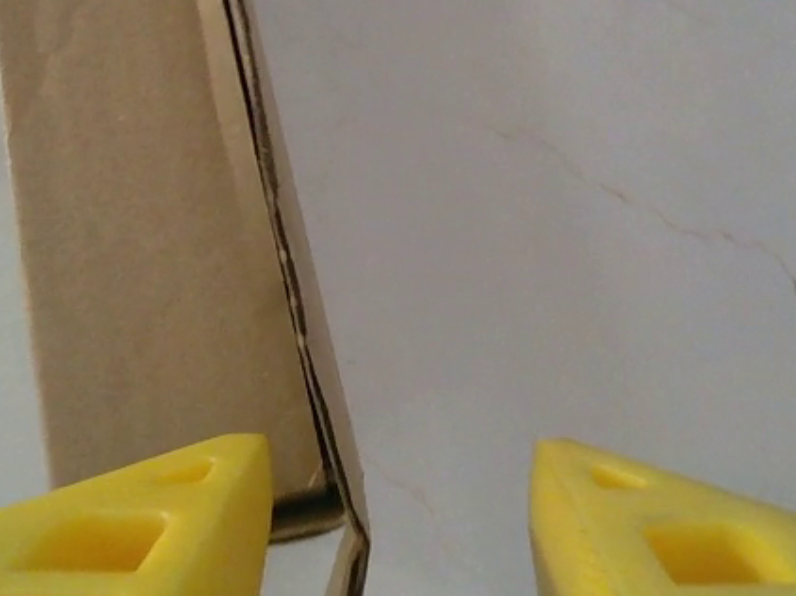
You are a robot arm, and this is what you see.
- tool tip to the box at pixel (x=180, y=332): 6.4 centimeters
